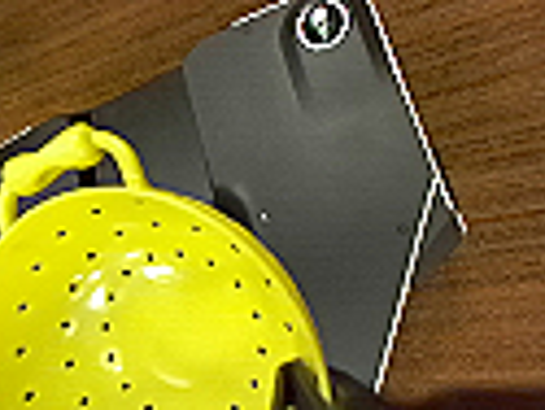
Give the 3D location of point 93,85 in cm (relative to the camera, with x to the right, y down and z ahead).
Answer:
(-33.2, -22.3, 71.2)

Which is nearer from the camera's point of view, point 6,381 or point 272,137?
point 6,381

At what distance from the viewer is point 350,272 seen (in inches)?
15.46

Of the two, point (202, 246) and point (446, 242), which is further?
point (446, 242)

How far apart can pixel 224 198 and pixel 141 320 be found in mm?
304

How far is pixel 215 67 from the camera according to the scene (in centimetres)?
46.9

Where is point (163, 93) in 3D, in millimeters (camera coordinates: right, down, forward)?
(-154, -157, 548)

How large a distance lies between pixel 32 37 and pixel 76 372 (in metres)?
0.899

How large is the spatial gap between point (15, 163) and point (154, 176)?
1.262ft

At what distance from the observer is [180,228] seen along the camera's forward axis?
0.143 m

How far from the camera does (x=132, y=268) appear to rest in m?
0.153

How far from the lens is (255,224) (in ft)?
1.429

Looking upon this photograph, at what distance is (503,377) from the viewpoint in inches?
23.54

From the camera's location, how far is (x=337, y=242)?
402 mm

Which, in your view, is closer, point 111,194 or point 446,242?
point 111,194

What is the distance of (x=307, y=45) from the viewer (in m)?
0.427

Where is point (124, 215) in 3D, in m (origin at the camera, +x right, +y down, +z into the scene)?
(-0.054, 0.004, 0.139)

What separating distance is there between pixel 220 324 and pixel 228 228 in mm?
45

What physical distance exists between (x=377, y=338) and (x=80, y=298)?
0.975ft

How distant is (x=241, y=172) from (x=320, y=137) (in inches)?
3.76

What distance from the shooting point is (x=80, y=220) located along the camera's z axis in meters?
0.133
